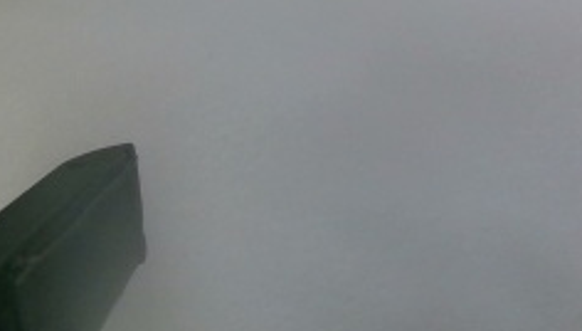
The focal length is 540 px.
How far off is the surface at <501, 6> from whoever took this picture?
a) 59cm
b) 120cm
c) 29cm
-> c
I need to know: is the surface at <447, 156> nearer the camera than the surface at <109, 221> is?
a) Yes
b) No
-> b
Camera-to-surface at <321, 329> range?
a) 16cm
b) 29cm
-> a
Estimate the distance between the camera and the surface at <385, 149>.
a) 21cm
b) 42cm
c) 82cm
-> a
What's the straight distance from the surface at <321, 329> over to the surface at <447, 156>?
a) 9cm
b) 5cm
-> a
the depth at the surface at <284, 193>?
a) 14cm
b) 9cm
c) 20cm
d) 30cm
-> c
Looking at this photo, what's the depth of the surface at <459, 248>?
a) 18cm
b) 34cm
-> a
